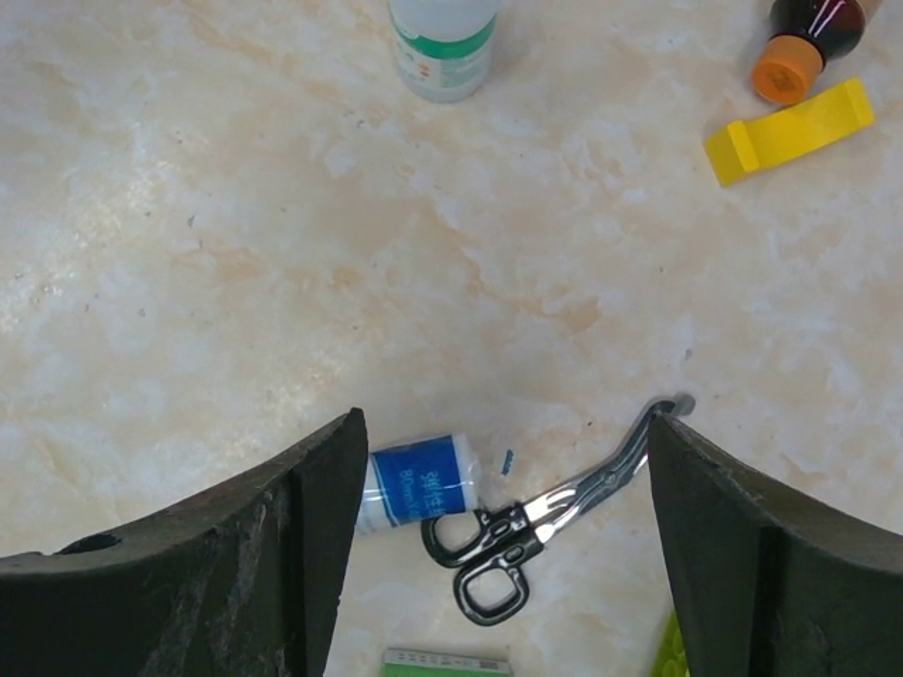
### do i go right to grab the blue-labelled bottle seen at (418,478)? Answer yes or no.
No

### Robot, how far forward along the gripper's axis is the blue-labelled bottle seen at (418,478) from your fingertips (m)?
Still 0.039 m.

